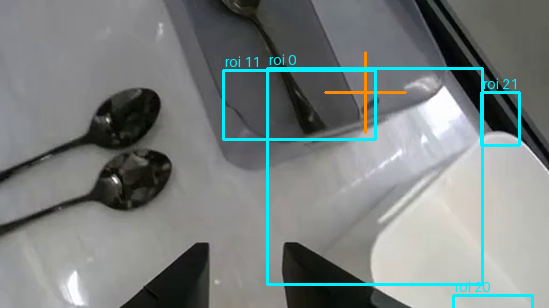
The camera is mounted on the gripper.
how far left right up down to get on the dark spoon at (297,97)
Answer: right by 0.050 meters, up by 0.029 meters
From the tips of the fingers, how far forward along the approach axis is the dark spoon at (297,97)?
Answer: roughly 0.206 meters
